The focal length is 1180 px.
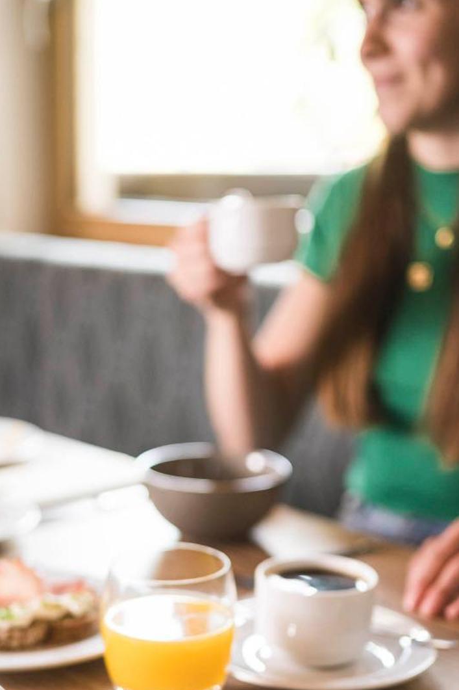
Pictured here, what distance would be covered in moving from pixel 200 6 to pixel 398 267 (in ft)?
5.64

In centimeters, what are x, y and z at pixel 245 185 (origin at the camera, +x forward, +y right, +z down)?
(321, 4, -42)

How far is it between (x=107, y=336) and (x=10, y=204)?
1.02 m

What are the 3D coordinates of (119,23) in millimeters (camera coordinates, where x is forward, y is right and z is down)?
(3516, -322, -932)

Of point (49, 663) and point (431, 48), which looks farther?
point (431, 48)

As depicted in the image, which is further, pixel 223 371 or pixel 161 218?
pixel 161 218

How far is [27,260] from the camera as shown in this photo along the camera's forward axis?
2907mm

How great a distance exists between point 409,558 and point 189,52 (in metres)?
2.32

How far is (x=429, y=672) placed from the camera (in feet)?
3.33

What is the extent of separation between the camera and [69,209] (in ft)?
11.9

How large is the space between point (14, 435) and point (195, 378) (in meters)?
0.74

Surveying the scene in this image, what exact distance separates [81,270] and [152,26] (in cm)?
101

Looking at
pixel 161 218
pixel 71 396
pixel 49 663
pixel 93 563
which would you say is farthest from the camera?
pixel 161 218

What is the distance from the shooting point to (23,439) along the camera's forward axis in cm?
185

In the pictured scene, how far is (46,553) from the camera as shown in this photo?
4.34 ft

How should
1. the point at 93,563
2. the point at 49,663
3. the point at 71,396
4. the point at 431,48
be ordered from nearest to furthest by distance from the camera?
the point at 49,663 < the point at 93,563 < the point at 431,48 < the point at 71,396

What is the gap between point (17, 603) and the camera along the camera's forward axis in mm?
1074

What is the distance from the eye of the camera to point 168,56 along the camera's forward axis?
3.43 metres

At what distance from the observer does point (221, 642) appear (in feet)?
2.97

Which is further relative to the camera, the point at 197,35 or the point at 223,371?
the point at 197,35

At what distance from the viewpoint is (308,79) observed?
306 cm

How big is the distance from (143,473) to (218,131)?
207 centimetres

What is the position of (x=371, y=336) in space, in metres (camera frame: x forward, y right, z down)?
(1.84, 0.22, -0.01)
